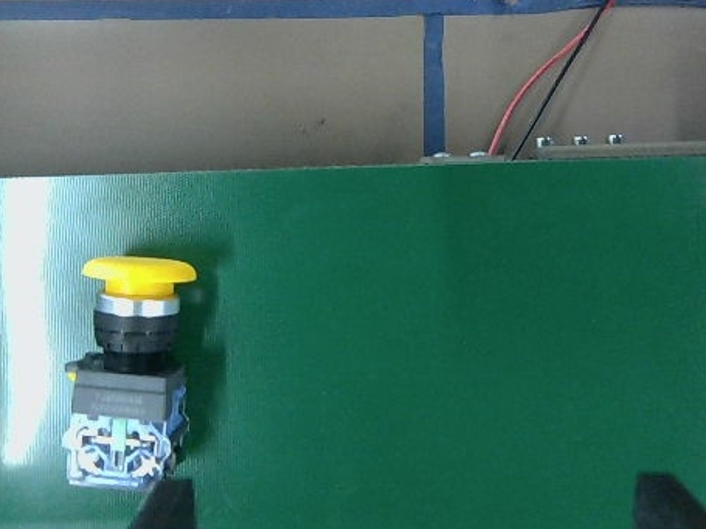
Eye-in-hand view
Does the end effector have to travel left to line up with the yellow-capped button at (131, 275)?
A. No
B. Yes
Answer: B.
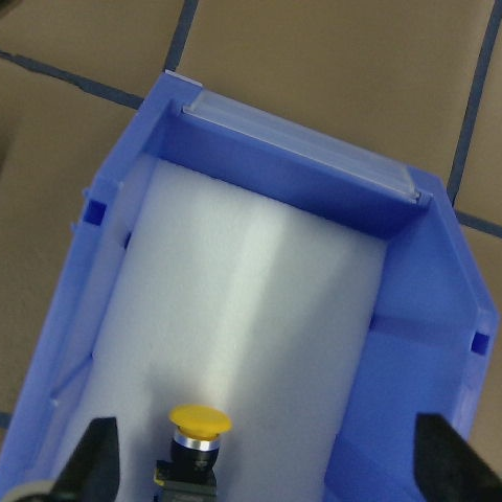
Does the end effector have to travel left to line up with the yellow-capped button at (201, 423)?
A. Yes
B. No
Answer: A.
